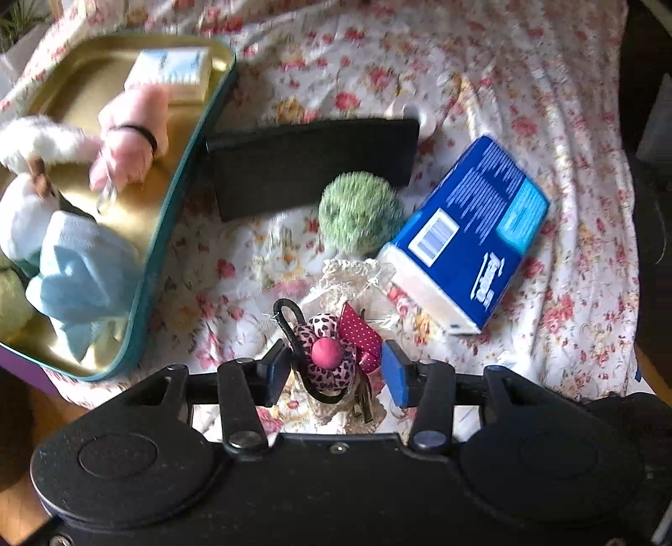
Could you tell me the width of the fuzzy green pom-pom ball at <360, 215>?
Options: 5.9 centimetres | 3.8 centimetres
5.9 centimetres
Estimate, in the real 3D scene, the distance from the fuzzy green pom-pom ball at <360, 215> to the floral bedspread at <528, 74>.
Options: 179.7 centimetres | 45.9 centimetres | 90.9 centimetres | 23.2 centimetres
45.9 centimetres
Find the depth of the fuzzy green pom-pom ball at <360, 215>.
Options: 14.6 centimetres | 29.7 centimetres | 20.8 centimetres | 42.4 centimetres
20.8 centimetres
